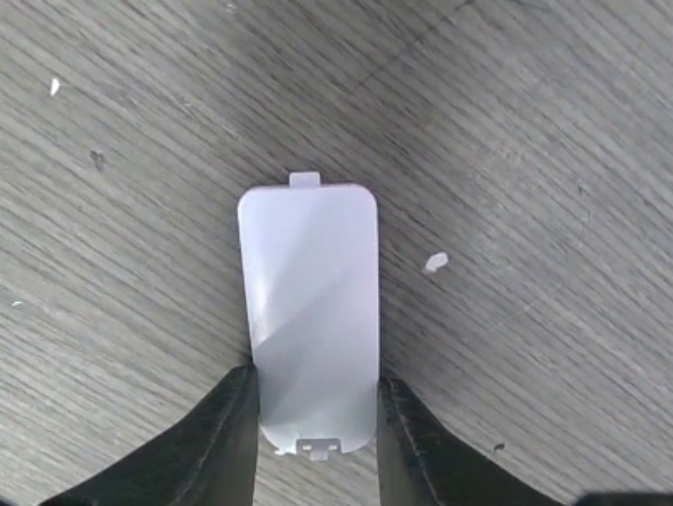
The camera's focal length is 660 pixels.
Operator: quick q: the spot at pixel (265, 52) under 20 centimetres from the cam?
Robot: Yep.
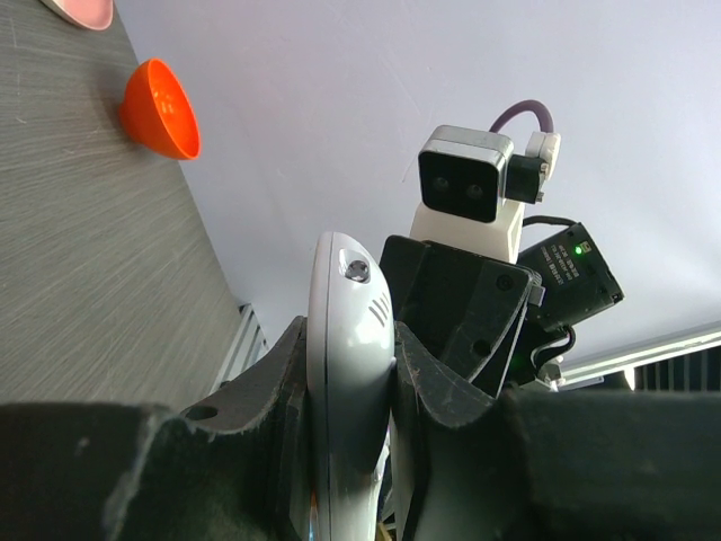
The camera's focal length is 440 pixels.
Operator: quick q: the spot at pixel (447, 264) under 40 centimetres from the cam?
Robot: Yep.
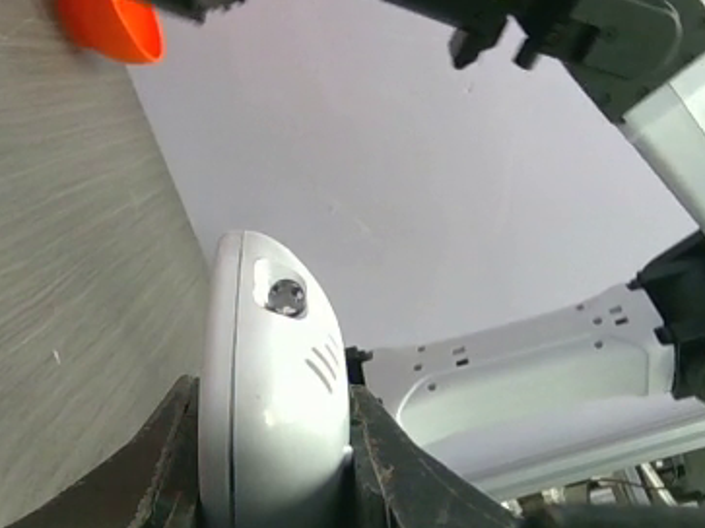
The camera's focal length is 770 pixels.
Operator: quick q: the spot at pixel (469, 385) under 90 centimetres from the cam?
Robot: Yep.
